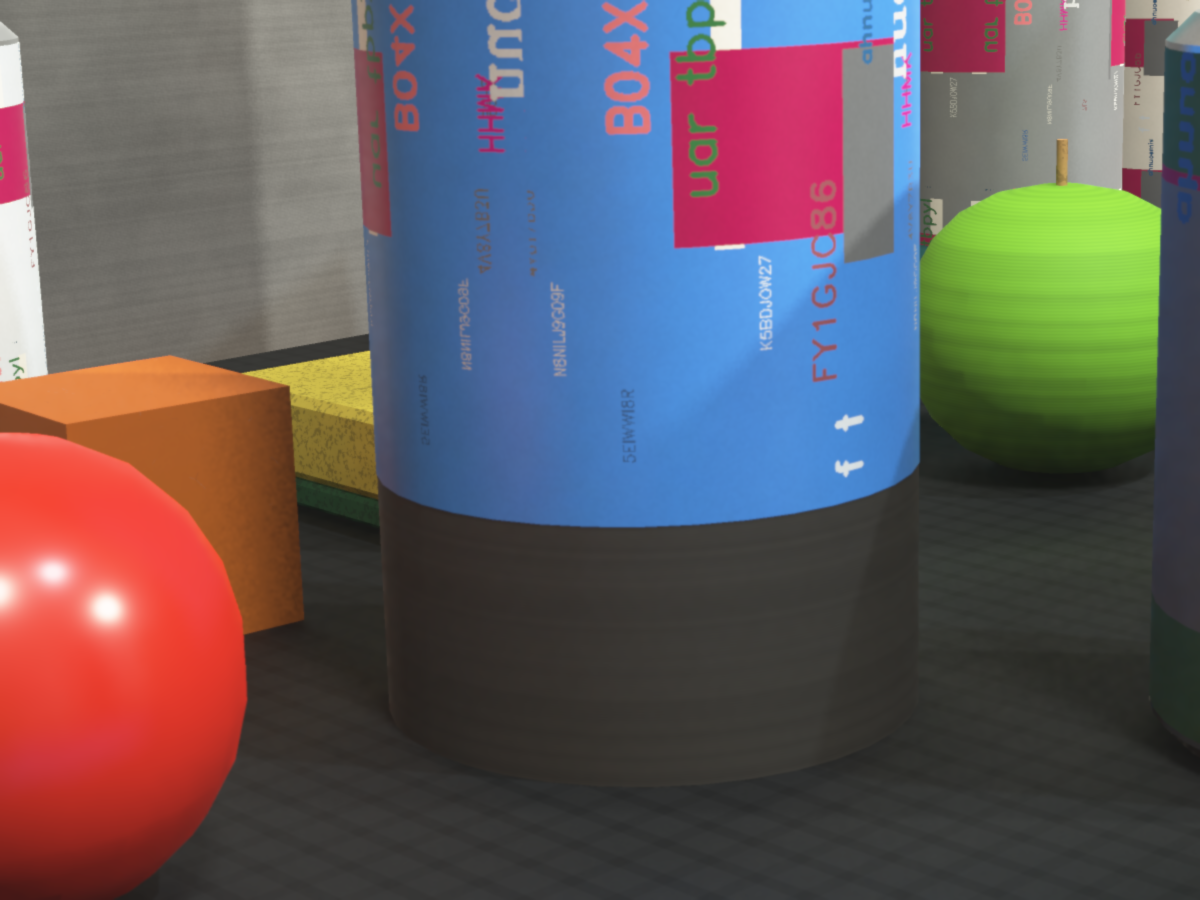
<question>the depth at the surface at (569, 561)? Measure in centimetres.</question>
<answer>33.6</answer>
<question>Q: distance between the surface at (599, 65) and the surface at (569, 561)? Measure in centimetres.</question>
<answer>7.2</answer>
<question>is the camera less than 19 cm away from the surface at (388, 62)
Answer yes or no.</question>
<answer>no</answer>
<question>Estimate how far from the lens the surface at (599, 65) is. Measure in centimetres.</question>
<answer>31.8</answer>
<question>Given the surface at (370, 540) and the surface at (1114, 78), return the one closer to the camera.</question>
<answer>surface at (370, 540)</answer>
